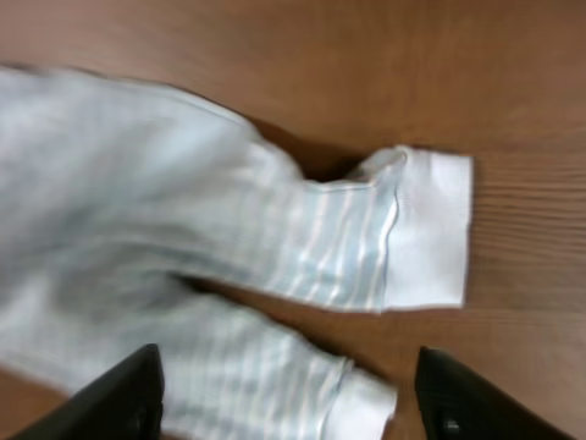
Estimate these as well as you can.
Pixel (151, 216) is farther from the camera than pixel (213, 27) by 3.5 cm.
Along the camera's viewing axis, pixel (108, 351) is 24.6 cm out.
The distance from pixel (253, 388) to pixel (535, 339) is 14.5 cm.
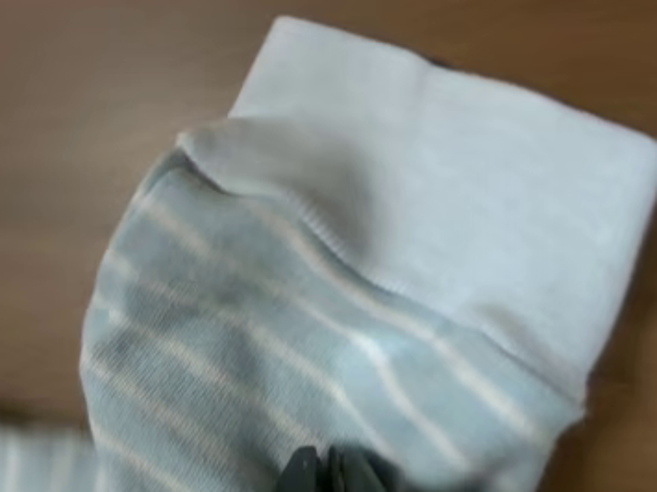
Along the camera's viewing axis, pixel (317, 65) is 10.3 cm out.
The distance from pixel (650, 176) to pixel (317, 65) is 5.5 cm.
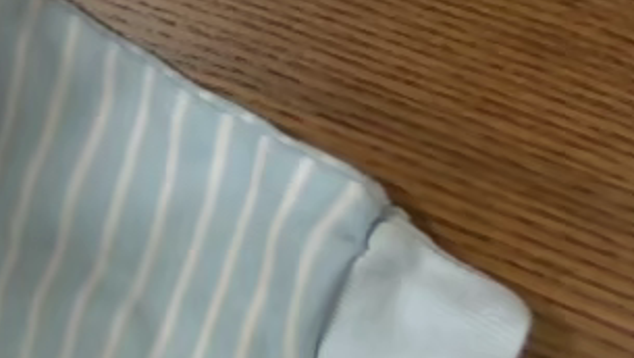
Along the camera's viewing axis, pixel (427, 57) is 13.0 cm out.
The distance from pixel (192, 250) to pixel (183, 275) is 0.5 cm.
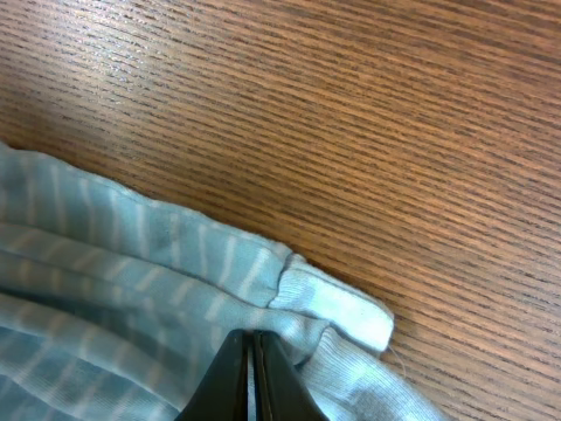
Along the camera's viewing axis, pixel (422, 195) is 10.1 cm out.
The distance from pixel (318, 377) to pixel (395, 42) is 9.1 cm.
